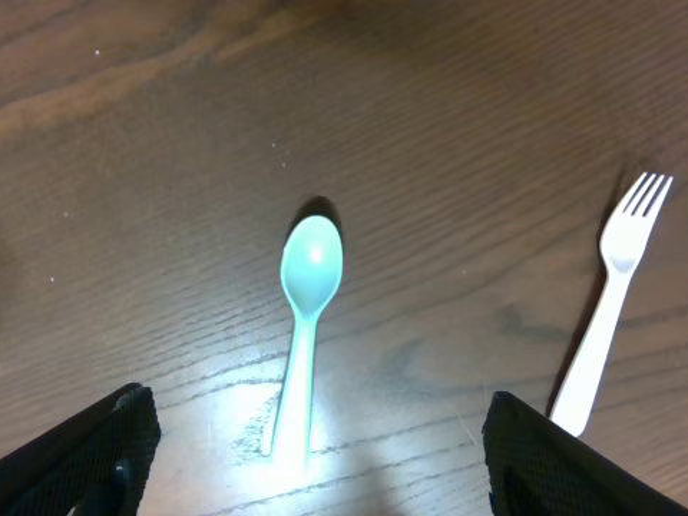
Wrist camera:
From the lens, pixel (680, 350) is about 28.4 centimetres away.
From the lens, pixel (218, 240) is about 25.0 centimetres away.
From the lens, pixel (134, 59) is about 22.8 centimetres away.
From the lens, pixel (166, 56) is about 22.9 centimetres away.
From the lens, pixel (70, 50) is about 22.4 centimetres away.
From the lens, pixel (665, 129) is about 25.6 centimetres away.
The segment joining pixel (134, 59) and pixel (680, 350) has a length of 34.5 centimetres.
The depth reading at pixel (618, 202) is 26.2 centimetres.
